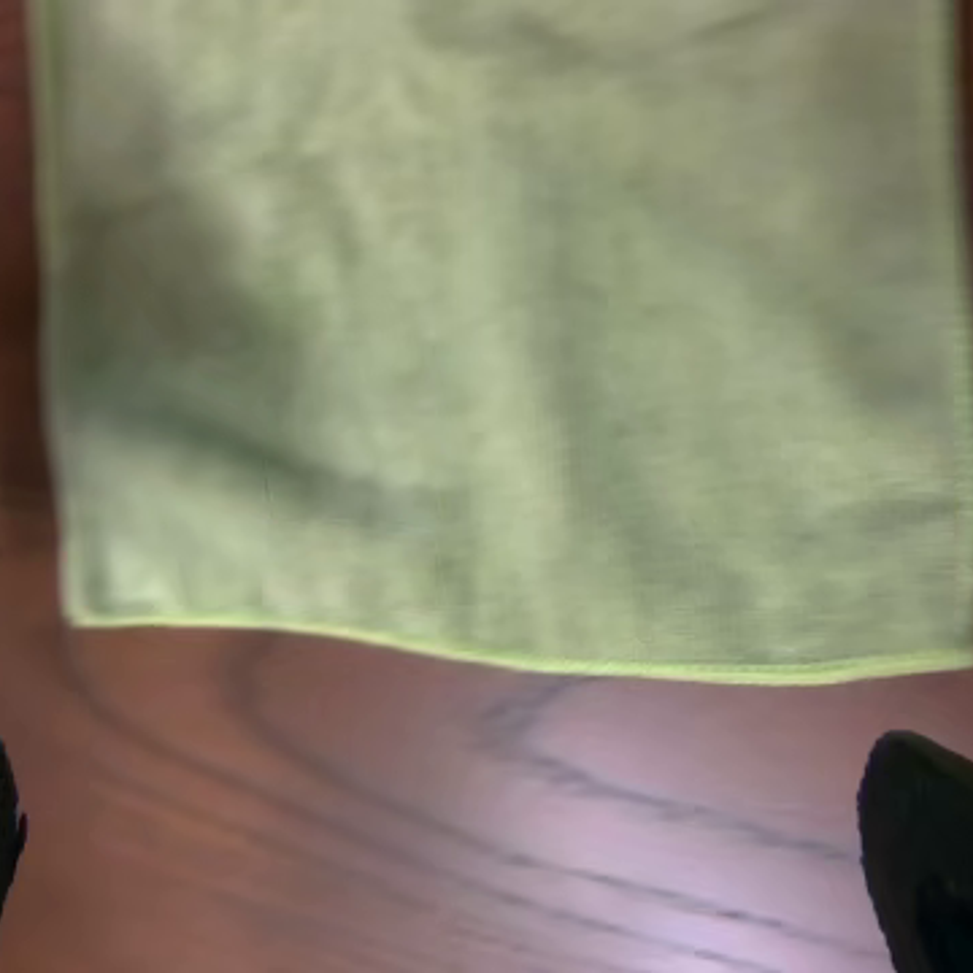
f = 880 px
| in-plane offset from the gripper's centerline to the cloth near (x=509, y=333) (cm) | right 2.1, then up 1.1 |
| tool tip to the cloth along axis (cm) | 15.6 |
